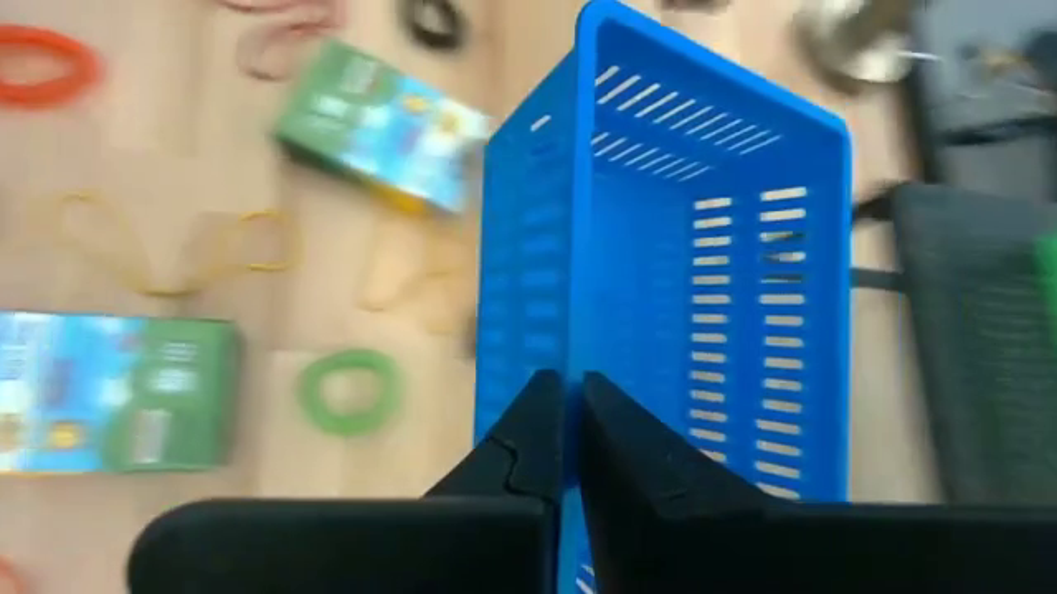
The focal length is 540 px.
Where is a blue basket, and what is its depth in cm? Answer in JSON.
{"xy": [666, 246], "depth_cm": 19.2}
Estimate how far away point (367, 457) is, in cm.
29.6
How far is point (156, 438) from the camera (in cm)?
24.7
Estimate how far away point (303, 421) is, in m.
0.29
